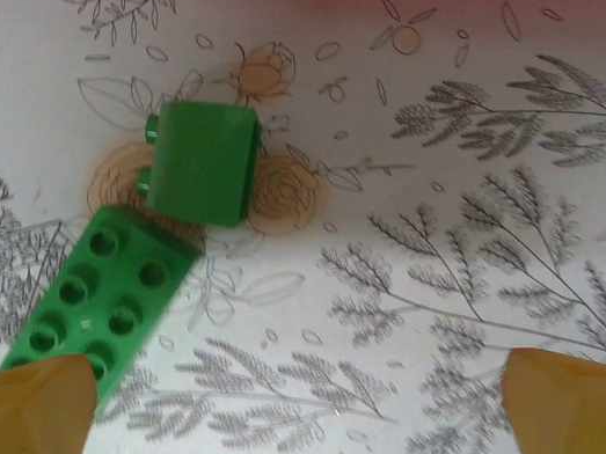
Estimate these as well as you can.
### If the long green lego at pixel 94,302 were pushed straight away from the square green lego at pixel 202,161, which way would it move from the camera's view, left or right?
Left.

### Pushing it toward the image centre, which direction does the long green lego at pixel 94,302 go: left or right?
Right.

### After rotating the image 180 degrees, would the long green lego at pixel 94,302 be shown lower than the square green lego at pixel 202,161?
No.

